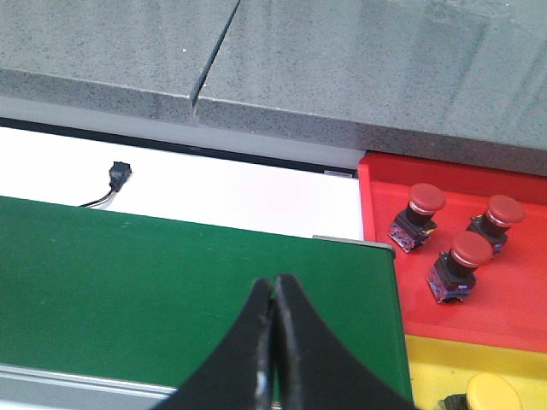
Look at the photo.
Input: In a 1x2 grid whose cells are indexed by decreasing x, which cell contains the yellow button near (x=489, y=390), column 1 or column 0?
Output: column 0
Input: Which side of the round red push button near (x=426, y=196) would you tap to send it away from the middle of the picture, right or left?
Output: left
